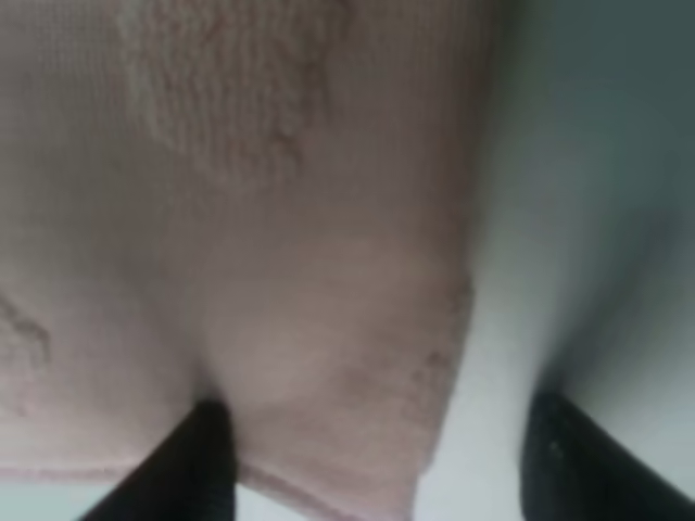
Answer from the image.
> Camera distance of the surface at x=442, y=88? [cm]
That's 9.1 cm.
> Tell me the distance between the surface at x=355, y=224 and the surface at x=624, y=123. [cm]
Roughly 4.0 cm.
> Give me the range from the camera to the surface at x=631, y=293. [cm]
That's 10.3 cm.
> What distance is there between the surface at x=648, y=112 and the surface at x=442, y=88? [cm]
2.8 cm or so.
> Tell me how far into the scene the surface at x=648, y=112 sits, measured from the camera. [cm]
Maybe 9.1 cm.
